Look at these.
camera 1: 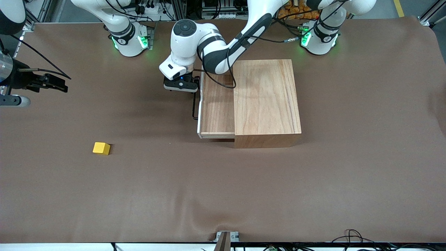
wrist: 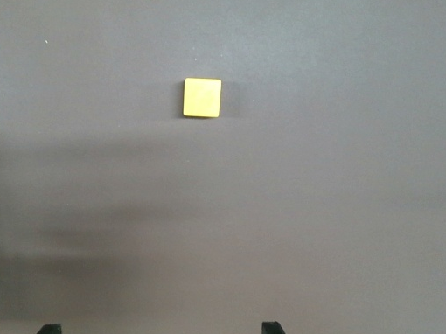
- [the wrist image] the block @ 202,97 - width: 51 mm.
